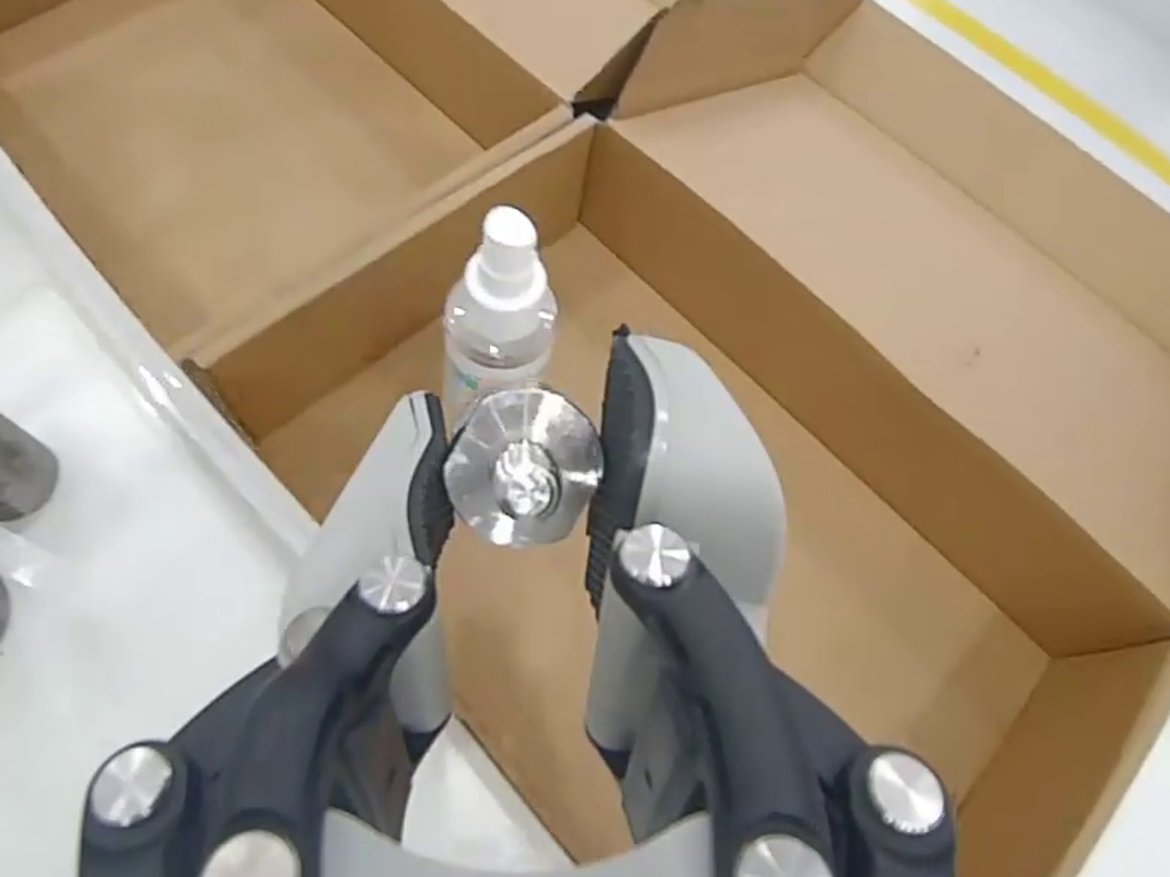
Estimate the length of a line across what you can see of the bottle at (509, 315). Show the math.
Real size ~ 3.8 cm
Edge pixels: (443, 315), (556, 315)
Size in pixels = 556 - 443 = 113 px
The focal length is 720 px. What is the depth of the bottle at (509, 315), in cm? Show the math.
Depth = focal length * real size / size in pixels = 720 * 3.8 / 113 = 24.2 cm
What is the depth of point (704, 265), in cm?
33.6
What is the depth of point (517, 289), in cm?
22.3
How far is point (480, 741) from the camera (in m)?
0.26
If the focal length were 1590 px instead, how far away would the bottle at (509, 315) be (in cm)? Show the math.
Depth = focal length * real size / size in pixels = 1590 * 3.8 / 113 = 53.5 cm
